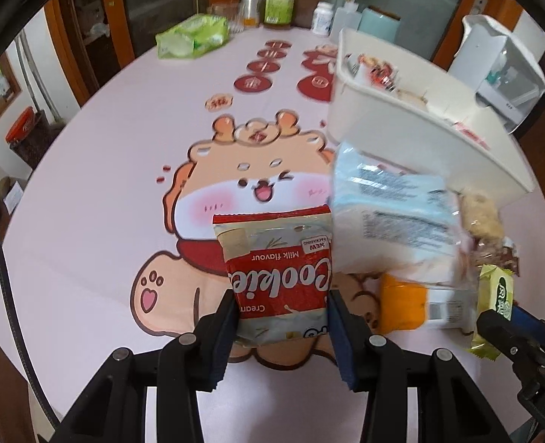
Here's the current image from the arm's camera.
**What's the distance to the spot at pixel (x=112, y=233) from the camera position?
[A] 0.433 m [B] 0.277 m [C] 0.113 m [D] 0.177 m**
D

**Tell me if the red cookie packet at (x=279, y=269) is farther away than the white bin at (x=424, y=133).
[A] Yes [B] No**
B

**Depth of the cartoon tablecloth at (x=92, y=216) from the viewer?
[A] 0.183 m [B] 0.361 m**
A

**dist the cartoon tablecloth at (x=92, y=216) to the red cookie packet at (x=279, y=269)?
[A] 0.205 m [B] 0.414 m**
A

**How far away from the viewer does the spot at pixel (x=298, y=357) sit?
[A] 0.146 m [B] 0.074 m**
A

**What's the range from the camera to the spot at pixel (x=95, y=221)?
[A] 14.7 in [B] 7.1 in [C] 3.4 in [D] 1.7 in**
B

